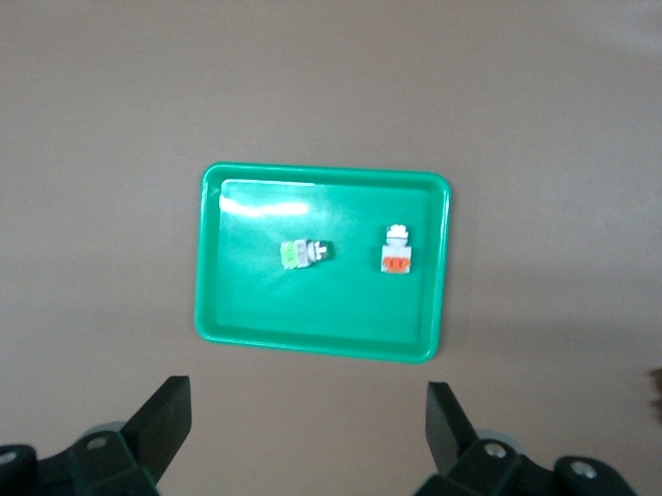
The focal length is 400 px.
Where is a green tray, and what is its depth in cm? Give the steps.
Position in the image: (338, 305)
Edge pixels: (199, 253), (444, 269)
Apparent span = sqrt((444 - 199)**2 + (269 - 253)**2) = 246 px
Actual span ~ 33.6 cm
Depth = focal length * actual span / apparent span = 400 * 33.6 / 246 = 54.6 cm
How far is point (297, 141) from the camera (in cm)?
56.0
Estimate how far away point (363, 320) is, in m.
0.562
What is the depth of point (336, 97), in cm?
55.1
